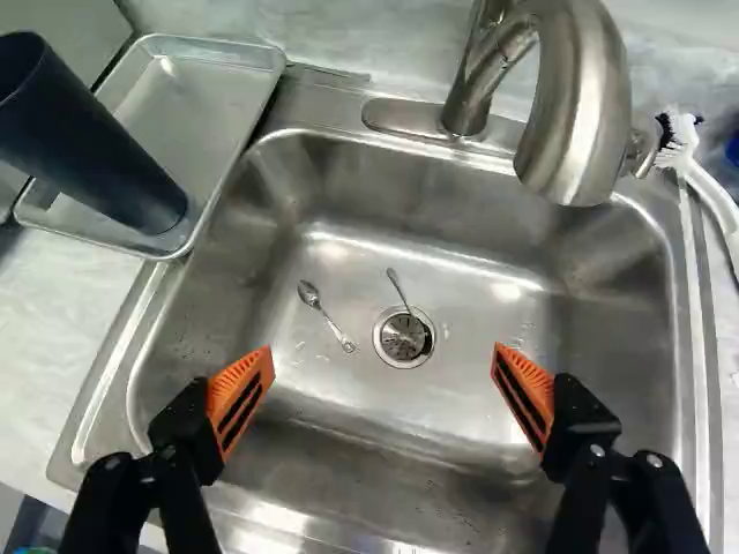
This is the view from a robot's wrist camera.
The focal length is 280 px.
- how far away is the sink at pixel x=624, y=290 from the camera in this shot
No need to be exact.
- 35 centimeters
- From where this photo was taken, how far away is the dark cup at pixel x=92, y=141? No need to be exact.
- 21 centimeters
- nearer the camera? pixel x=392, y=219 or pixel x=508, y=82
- Pixel x=508, y=82
